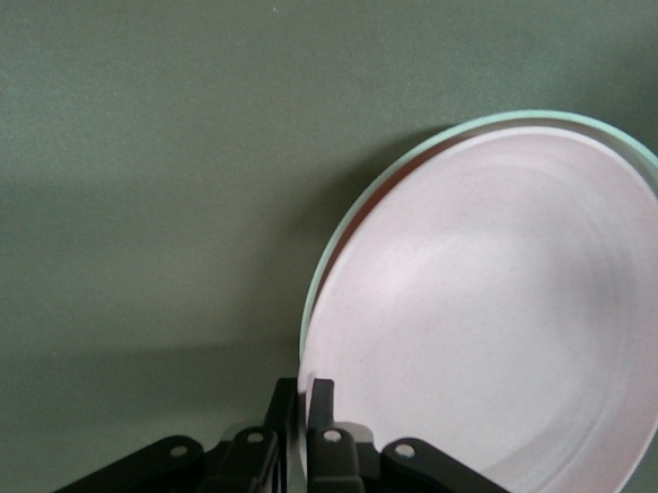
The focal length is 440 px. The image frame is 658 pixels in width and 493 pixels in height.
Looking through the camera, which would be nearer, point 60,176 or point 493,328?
point 60,176

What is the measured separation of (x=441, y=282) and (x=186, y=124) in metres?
0.123

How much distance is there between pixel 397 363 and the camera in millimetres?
185

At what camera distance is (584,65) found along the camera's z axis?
197 millimetres

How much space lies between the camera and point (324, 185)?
188 millimetres

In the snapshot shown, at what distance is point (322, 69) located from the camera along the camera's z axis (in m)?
0.179

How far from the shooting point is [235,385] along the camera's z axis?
199mm

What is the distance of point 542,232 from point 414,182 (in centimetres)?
6.7

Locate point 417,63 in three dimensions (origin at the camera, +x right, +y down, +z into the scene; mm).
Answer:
(37, -77, 185)

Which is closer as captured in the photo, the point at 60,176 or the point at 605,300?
the point at 60,176

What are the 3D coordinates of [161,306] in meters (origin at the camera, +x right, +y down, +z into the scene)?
(-0.072, 0.026, 0.187)

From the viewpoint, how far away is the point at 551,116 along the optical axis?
195 millimetres

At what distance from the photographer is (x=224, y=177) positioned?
0.181m

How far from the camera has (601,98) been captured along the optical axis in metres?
0.200

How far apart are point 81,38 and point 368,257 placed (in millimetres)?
134

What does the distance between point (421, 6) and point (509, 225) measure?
97 mm

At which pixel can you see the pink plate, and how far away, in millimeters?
(498, 322), 194 millimeters
